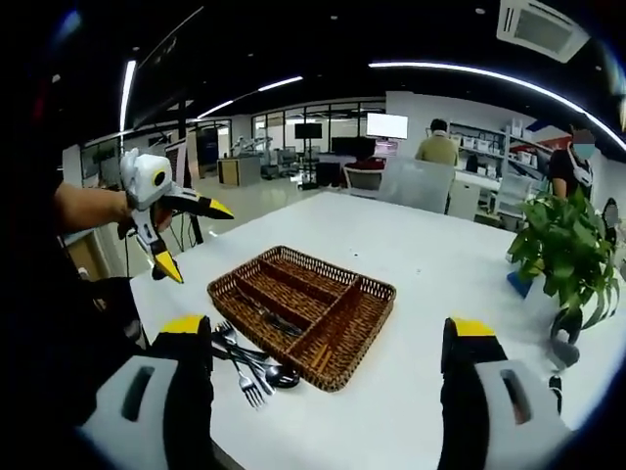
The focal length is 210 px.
Query: What distance is the spot at (348, 115) from the camera at? Use centimetres.
Result: 525
Query: camera to the spot at (350, 296) distance pls
Use centimetres.
Result: 44
Query: Does the gap between the lens and the spot at (302, 220) exceed 200cm? Yes or no?
Result: No.
Query: which is deeper the spot at (317, 173) or the spot at (465, 258)
Result: spot at (317, 173)
Query: Camera-to-spot at (262, 179) range? Use centimetres.
Result: 554
Query: Estimate depth: the spot at (198, 151). Use centimetres.
Result: 509
